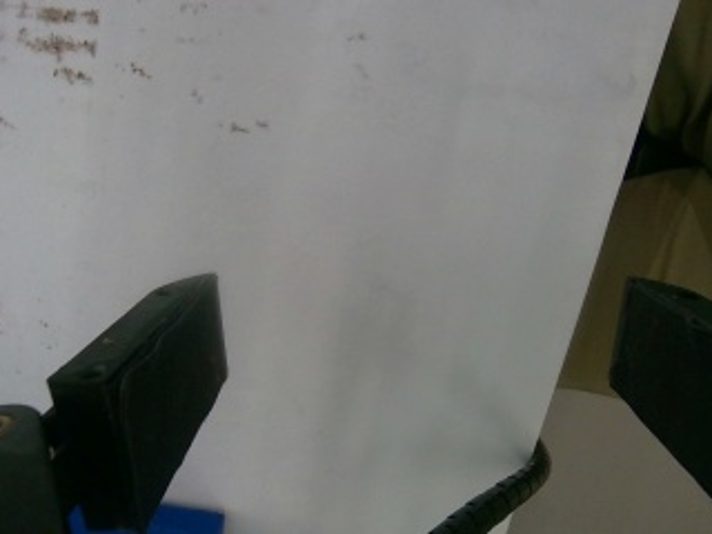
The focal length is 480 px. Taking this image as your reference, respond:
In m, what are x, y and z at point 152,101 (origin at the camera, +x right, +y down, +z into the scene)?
(-0.083, -0.068, 0.199)

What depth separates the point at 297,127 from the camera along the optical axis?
0.658ft

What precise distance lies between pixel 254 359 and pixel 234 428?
0.120 ft

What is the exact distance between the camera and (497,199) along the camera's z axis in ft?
0.678

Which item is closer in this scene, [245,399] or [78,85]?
[78,85]

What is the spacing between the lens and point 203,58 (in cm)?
19.5

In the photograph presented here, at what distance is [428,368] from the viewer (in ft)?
0.733

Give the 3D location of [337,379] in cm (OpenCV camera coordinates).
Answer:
(-0.9, 5.2, 22.5)

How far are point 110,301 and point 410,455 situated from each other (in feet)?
0.512

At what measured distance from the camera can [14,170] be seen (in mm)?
205

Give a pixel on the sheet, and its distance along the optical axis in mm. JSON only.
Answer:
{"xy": [366, 223], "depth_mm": 209}

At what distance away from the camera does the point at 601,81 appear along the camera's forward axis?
0.196 metres

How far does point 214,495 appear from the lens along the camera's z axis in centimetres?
23.8

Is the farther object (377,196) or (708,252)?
(708,252)

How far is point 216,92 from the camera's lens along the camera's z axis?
198 mm

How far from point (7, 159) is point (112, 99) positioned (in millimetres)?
52

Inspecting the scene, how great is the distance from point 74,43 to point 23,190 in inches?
2.54
